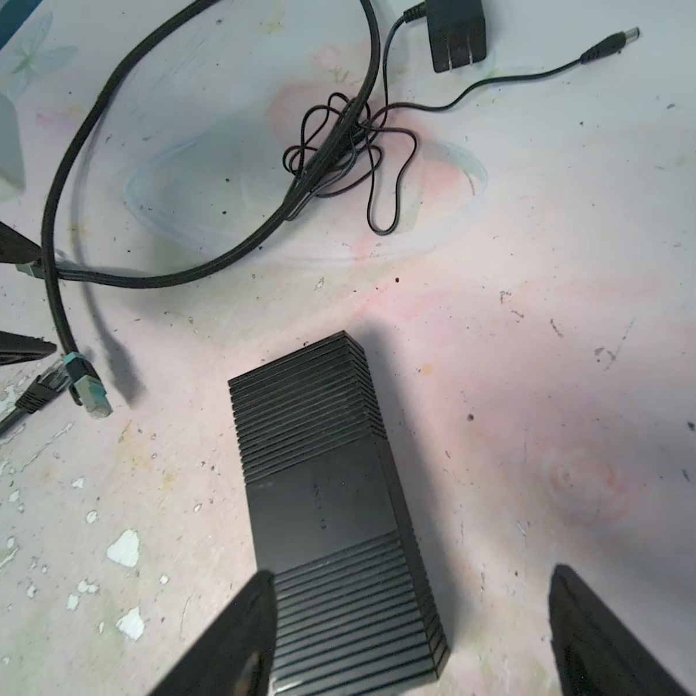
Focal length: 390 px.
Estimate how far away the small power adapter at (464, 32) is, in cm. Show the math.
Physical size ≈ 3.5 cm
Edge pixels: (429, 37), (486, 29)
Apparent size = √((486 − 429)² + (37 − 29)²) = 58 px
Distance = focal length × physical size / apparent size = 390 × 3.5 / 58 = 23.5 cm
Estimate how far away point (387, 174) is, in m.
0.248
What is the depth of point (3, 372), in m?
0.275
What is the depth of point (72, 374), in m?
0.229
